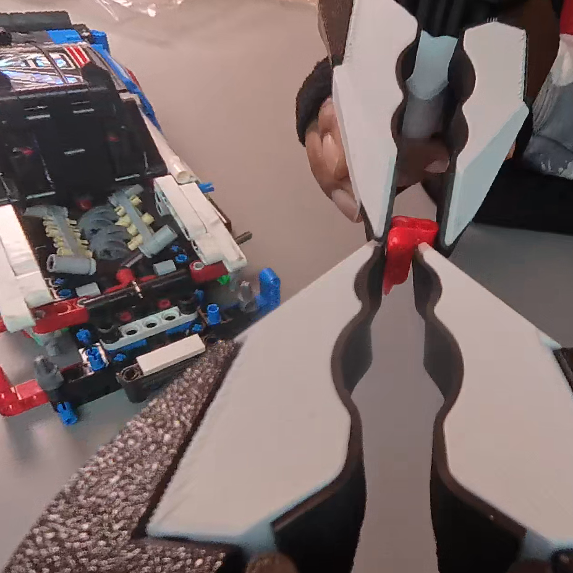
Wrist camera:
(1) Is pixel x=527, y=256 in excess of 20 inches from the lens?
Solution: no
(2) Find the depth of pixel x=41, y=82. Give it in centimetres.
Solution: Somewhere near 27 centimetres.
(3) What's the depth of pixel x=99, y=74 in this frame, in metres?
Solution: Its depth is about 0.23 metres.
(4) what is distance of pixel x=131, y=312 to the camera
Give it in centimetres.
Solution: I'd estimate 23 centimetres.
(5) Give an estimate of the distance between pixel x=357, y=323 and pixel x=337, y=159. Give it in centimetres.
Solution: The distance is about 11 centimetres.
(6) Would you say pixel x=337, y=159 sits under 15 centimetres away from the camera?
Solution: no
